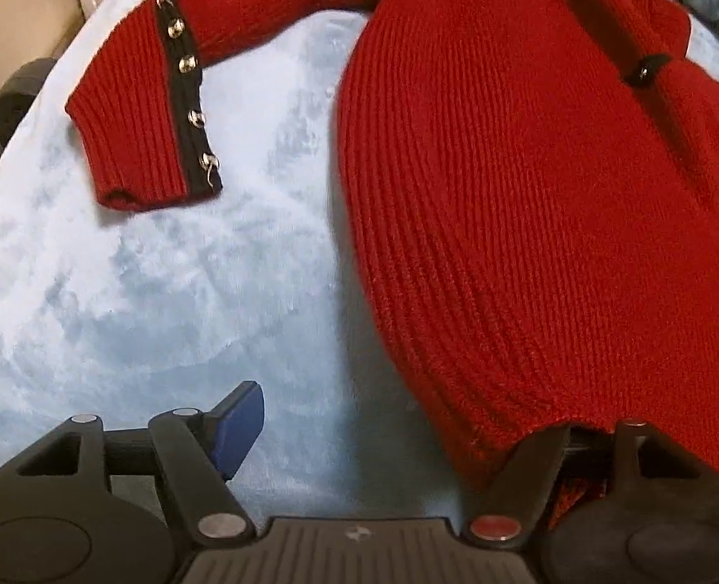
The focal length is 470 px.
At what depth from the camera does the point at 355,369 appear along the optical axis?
217 millimetres

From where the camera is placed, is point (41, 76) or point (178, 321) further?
point (41, 76)

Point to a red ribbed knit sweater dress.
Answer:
(530,173)

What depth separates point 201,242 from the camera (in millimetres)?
231

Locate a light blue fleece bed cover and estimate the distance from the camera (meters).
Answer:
(156, 268), 0.220 meters

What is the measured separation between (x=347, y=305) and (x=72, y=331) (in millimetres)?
140

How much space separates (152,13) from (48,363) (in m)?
0.237

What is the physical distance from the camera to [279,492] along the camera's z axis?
18.8 centimetres

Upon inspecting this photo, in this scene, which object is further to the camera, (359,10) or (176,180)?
(359,10)

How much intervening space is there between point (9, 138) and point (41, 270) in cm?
75.1

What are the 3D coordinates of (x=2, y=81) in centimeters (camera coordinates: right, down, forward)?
(-72.4, -41.9, 65.6)

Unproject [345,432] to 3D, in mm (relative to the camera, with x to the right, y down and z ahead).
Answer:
(-6, 64, 204)

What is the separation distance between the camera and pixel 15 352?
0.600ft

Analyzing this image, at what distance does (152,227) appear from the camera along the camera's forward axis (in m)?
0.229

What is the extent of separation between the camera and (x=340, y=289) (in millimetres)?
234

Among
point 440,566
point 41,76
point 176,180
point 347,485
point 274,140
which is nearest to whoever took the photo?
point 440,566

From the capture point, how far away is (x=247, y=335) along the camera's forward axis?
215 millimetres

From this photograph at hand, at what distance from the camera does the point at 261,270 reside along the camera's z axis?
0.230 meters

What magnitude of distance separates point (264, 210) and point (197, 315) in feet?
0.227
